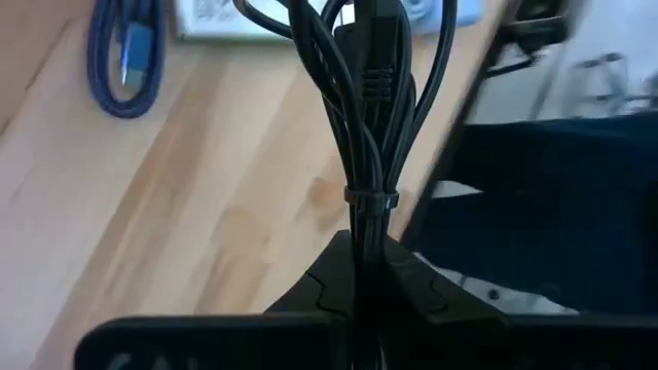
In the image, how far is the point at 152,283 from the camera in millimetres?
177

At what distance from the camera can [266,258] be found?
0.218m

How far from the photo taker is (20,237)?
140mm

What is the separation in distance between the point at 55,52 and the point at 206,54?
62 mm

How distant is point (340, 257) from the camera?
83 millimetres

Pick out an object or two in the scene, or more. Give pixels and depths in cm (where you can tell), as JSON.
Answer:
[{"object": "bundled black cord", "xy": [362, 93]}, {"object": "plug", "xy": [372, 57], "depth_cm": 8.1}, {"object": "purple-blue coiled cord", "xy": [125, 63]}, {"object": "small tie", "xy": [370, 195]}]

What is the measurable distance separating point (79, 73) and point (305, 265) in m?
0.170

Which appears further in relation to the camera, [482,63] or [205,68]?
[482,63]

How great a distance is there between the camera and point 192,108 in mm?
172

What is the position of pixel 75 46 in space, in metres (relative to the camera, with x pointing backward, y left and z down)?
(-0.140, 0.109, -0.060)

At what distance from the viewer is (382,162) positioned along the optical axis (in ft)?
0.272

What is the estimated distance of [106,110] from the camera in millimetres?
149

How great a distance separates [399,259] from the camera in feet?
0.269

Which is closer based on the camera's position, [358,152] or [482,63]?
[358,152]

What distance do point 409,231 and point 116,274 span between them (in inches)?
8.08

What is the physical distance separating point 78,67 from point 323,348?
6.57 inches

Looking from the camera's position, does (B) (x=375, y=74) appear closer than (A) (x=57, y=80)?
Yes

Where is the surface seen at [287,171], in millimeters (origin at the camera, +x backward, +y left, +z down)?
(-215, 29, -11)
